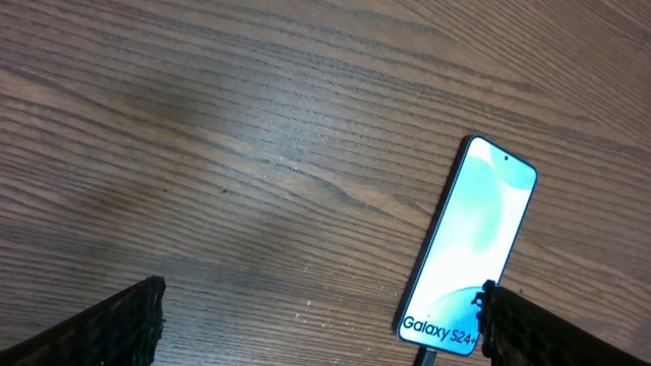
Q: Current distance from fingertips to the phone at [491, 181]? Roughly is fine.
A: Close to 20 cm.
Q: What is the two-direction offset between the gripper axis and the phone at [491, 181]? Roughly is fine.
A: The gripper should go 12 cm to the right and 3 cm down.
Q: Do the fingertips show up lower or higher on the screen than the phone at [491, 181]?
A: In the 2D image, the fingertips appear lower than the phone at [491, 181].
